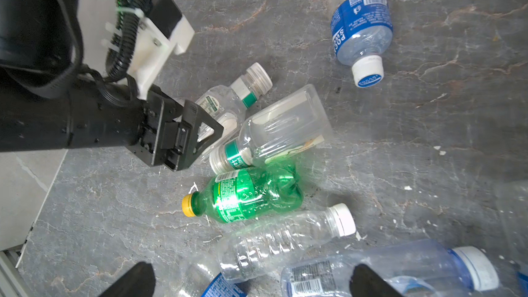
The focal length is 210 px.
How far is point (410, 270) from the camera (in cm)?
18.6
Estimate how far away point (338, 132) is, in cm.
27.3
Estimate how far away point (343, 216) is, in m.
0.224
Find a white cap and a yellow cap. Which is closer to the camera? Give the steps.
White cap: pixel (482, 270), depth ≈ 17.2 cm
Yellow cap: pixel (186, 202), depth ≈ 27.9 cm
Comparison: 17.2 < 27.9
Answer: white cap
